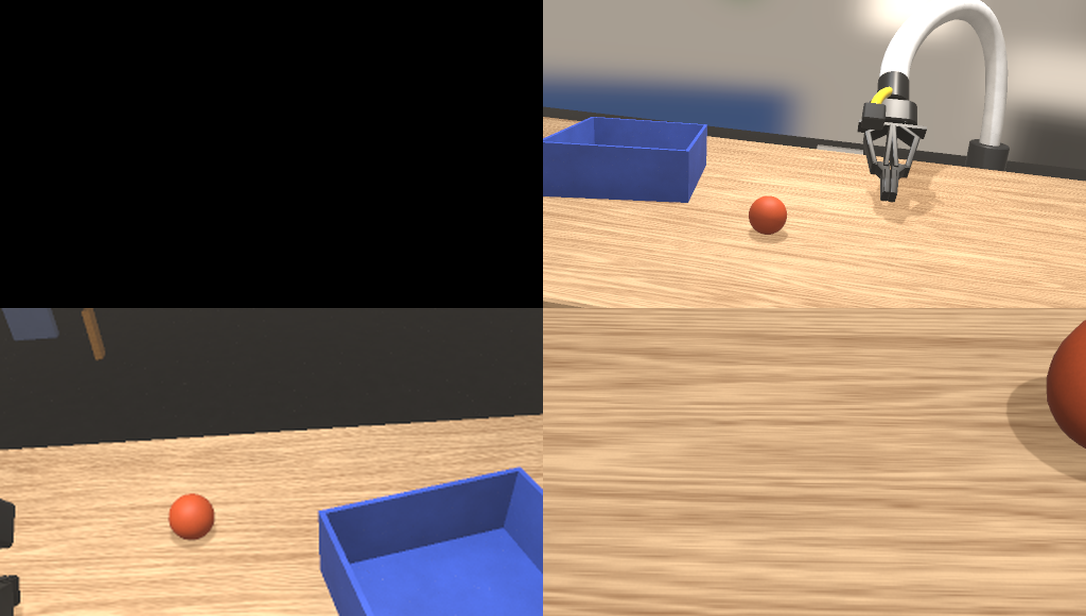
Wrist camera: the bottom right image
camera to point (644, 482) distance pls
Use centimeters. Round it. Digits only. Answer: 14
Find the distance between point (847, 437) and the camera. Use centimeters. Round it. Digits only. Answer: 15
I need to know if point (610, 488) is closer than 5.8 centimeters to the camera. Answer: no
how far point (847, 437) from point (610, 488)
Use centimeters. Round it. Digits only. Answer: 7
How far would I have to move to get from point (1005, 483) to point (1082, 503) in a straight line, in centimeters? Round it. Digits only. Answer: 2
